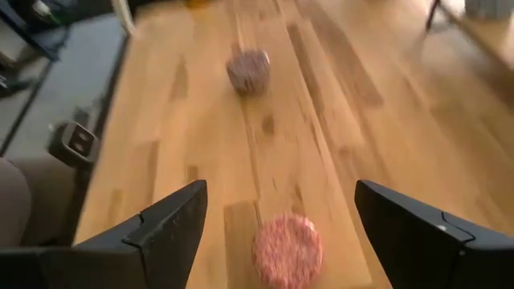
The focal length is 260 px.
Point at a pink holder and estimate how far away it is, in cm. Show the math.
Position in the image: (287, 250)
Edges: (253, 250), (322, 250)
Apparent span = 322 − 253 = 69 px
Physical span ≈ 5.8 cm
Depth = focal length × physical span ÷ apparent span = 260 × 5.8 ÷ 69 = 21.9 cm
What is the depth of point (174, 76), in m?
0.45
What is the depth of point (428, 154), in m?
0.29
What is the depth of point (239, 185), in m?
0.31
